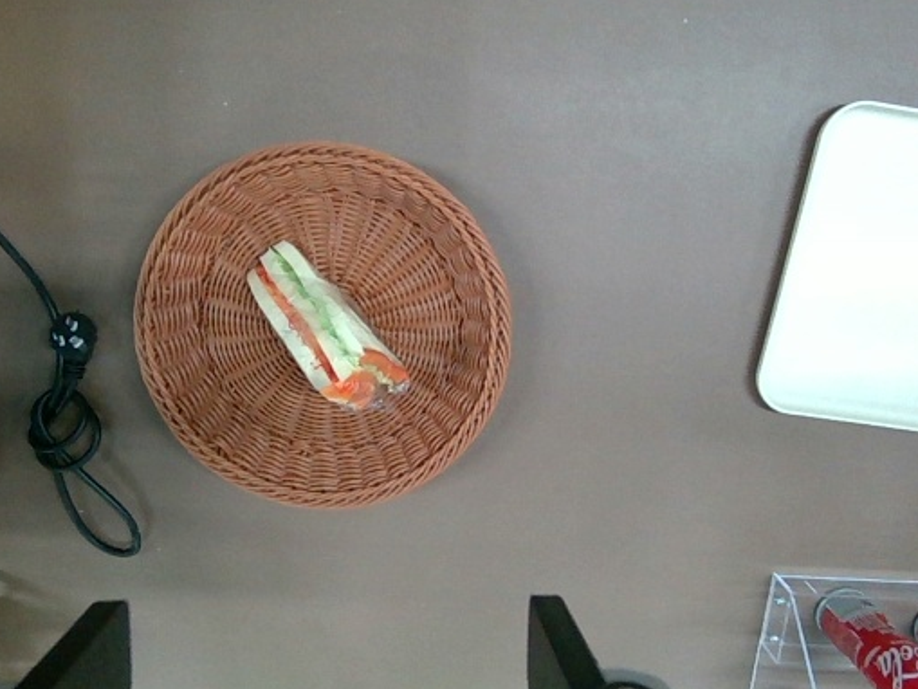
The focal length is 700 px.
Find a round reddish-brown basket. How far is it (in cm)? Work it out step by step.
Position in the image: (208, 377)
Edge pixels: (134, 325), (509, 325)
Size in the image = 509 − 134 = 375 px
Physical size ≈ 29.2 cm
Depth = focal length × physical size / size in the image = 700 × 29.2 / 375 = 54.5 cm
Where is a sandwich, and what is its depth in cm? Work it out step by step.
Position in the image: (321, 327)
Edge pixels: (292, 357), (350, 306)
Size in the image = √((350 − 292)² + (357 − 306)²) = 77 px
Physical size ≈ 5.5 cm
Depth = focal length × physical size / size in the image = 700 × 5.5 / 77 = 50.0 cm
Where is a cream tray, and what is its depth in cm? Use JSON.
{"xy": [902, 267], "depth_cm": 58.6}
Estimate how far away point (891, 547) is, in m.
0.646
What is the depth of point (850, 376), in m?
0.607
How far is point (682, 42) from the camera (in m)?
0.550
